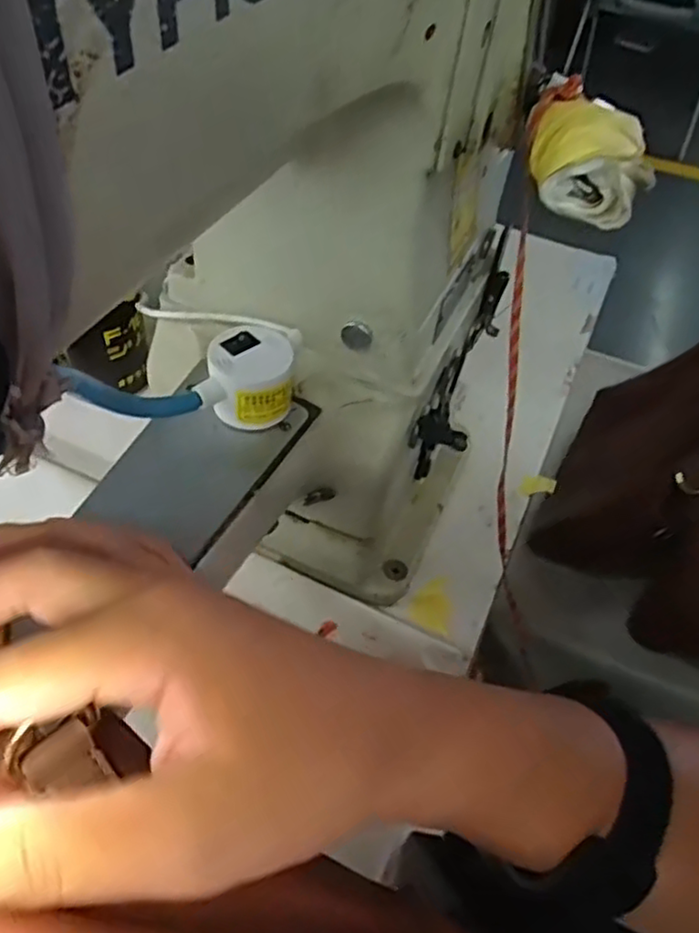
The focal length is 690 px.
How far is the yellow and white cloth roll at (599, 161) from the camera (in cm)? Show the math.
Edges: (579, 76), (579, 222)
Actual size ≈ 5.1 cm
Apparent size = 222 - 76 = 146 px
Distance = focal length · actual size / apparent size = 690 · 5.1 / 146 = 24.1 cm
